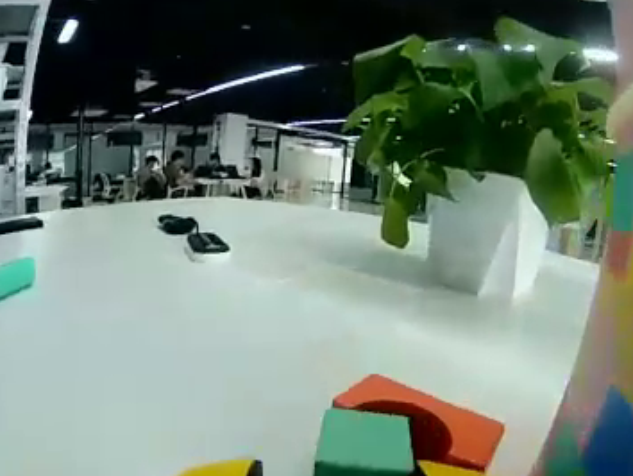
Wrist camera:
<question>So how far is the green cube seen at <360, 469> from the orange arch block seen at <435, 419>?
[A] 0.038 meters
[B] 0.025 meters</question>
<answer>A</answer>
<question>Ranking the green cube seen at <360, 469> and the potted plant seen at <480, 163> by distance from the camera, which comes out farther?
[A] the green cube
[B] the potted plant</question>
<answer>B</answer>
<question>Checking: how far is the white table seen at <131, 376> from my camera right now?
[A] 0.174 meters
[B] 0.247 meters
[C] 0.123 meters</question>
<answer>A</answer>
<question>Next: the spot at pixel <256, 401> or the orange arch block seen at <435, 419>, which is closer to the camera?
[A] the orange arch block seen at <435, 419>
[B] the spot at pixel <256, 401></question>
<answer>A</answer>
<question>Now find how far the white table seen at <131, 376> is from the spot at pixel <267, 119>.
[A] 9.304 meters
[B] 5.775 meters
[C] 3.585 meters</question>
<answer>B</answer>
